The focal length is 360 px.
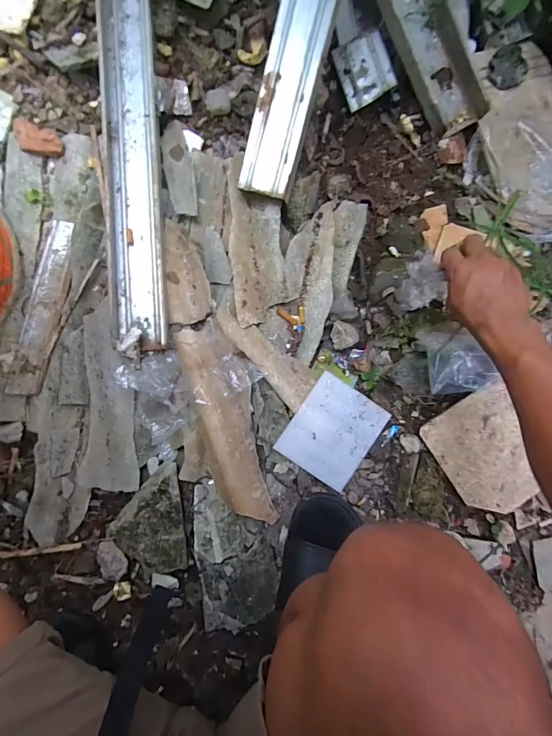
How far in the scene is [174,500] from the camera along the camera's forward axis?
20.08 inches

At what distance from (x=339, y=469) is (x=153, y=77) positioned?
0.62 metres

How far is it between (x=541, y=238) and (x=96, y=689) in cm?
75.7

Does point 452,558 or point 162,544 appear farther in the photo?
point 162,544

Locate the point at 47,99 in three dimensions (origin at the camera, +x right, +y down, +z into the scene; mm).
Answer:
(-353, -415, 559)

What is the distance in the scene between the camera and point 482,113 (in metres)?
0.52

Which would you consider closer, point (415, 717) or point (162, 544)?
point (415, 717)

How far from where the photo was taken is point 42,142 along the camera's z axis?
527 mm

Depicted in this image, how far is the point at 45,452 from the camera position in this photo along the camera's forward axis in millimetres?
517

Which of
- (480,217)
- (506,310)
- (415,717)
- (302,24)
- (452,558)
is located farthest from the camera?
(480,217)

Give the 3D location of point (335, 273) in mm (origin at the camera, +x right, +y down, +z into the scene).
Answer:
(97, -154, 588)

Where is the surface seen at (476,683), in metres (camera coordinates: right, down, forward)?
(0.079, 0.125, 0.143)

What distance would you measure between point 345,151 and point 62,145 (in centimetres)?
43.3

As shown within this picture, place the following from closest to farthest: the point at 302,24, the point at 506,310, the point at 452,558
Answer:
the point at 452,558 → the point at 506,310 → the point at 302,24

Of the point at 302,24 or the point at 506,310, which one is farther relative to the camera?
the point at 302,24

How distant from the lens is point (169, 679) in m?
0.51

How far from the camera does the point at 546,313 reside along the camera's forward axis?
0.56 m

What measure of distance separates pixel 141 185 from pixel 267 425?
40.9 centimetres

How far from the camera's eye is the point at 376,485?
1.817 feet

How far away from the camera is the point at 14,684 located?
26.0 centimetres

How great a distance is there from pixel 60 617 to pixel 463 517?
0.61 meters

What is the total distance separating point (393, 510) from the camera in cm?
54.4

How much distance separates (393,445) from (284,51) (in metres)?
0.57
